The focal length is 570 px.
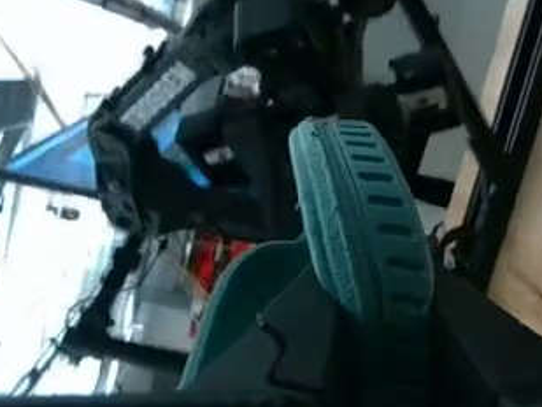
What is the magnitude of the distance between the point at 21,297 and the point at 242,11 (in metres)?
4.10

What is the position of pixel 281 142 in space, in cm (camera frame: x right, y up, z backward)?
(0.7, 3.8, -35.7)

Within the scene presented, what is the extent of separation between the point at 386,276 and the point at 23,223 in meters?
4.23

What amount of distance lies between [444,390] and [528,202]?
0.54m

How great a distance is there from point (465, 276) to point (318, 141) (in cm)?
56.0

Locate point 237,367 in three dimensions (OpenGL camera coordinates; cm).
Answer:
(-0.4, -1.8, -6.4)

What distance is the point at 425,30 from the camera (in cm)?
55.2

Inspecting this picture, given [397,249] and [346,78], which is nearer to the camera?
[397,249]

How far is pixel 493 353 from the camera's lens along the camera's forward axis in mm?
66

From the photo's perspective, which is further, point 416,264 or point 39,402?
point 416,264

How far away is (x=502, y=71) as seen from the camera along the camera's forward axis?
2.208 feet

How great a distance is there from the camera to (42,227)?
13.256ft

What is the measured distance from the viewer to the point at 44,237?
4.05 m

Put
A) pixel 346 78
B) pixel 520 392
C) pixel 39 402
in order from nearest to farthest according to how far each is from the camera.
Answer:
pixel 39 402
pixel 520 392
pixel 346 78

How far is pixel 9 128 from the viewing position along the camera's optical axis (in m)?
3.73

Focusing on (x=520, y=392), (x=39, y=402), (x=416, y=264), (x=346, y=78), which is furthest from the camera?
(x=346, y=78)

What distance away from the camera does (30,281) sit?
13.238 feet

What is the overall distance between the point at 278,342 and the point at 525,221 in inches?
21.52

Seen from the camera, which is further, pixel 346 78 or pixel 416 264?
pixel 346 78

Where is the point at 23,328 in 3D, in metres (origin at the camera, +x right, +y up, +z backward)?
(-1.670, -0.847, -4.040)

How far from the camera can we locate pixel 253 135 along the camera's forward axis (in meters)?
0.35

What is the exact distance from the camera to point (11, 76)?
3.69 meters

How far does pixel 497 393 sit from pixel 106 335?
110.7 cm
